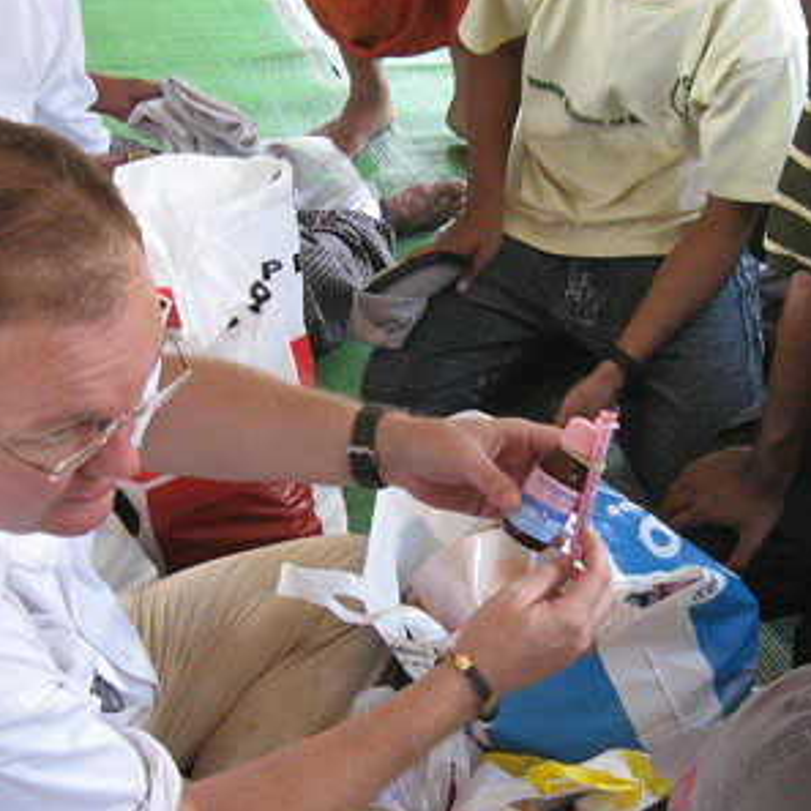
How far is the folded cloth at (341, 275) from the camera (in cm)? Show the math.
Opposite edges: (318, 209), (321, 356)
Actual span ~ 26.3 cm
Apparent span = sqrt((321 - 318)**2 + (356 - 209)**2) = 147 px
Focal length ~ 1650 px
Distance = focal length * actual span / apparent span = 1650 * 26.3 / 147 = 295.2 cm
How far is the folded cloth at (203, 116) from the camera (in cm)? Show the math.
Opposite edges: (144, 101), (249, 157)
Actual span ~ 22.6 cm
Apparent span = sqrt((249 - 144)**2 + (157 - 101)**2) = 119 px
Distance = focal length * actual span / apparent span = 1650 * 22.6 / 119 = 313.4 cm
